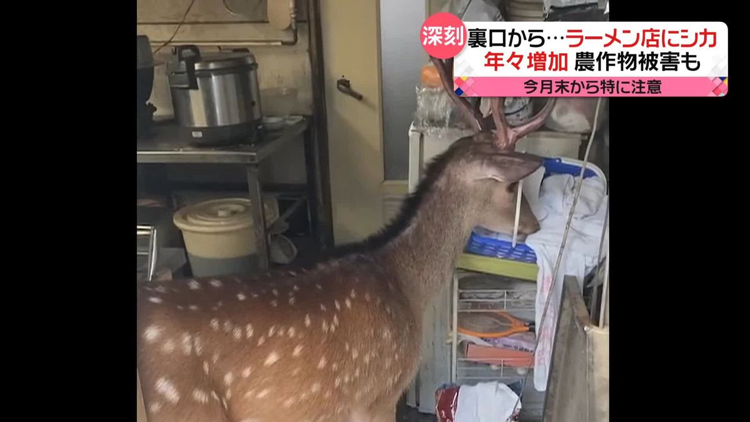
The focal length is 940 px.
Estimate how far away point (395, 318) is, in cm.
417.5
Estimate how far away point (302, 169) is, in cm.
413.8
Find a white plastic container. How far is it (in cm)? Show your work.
Position in the image: (222, 235)
Endpoints: (187, 249), (278, 212)
Apparent size = sqrt((278 - 187)^2 + (249 - 212)^2) = 98 px
True size: about 42.7 cm
Depth = focal length * true size / apparent size = 940 * 42.7 / 98 = 409.6 cm
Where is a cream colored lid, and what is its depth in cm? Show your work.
Position in the image: (215, 216)
Endpoints: (173, 219), (250, 212)
Apparent size = sqrt((250 - 173)^2 + (219 - 212)^2) = 77 px
True size: about 33.3 cm
Depth = focal length * true size / apparent size = 940 * 33.3 / 77 = 406.5 cm
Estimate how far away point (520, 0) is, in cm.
384.1
